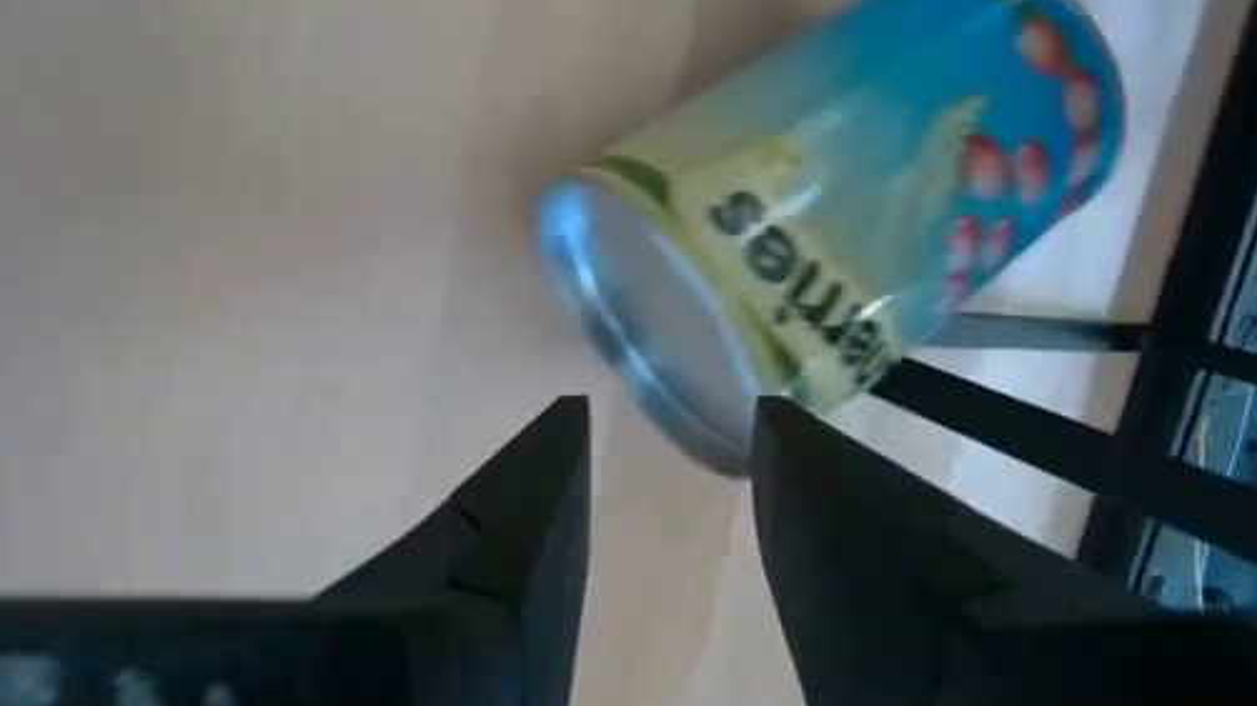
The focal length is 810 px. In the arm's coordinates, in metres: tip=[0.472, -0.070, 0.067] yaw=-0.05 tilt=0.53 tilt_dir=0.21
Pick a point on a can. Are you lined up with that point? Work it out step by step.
Can: pixel (777, 234)
Spot straight below the gripper: (466, 320)
Offset right in the image ≈ 0.024 m
Offset up in the image ≈ 0.025 m
Image right, in the arm's axes = (cos(yaw), sin(yaw)) = (cos(-0.05), sin(-0.05)) = (0.999, -0.050)
Image up, in the arm's axes = (-sin(yaw), cos(yaw)) = (0.050, 0.999)
Move = offset right · image right + offset up · image up = 0.024 · (0.999, -0.050) + 0.025 · (0.050, 0.999) = (0.025, 0.024) m
Goal = tip + move = (0.472, -0.070) + (0.025, 0.024) = (0.497, -0.046) m
Distance to move = √(0.025² + 0.024²) = 0.035 m
Lined up (within 0.02 m)? 0.035 ≥ 0.02, so no
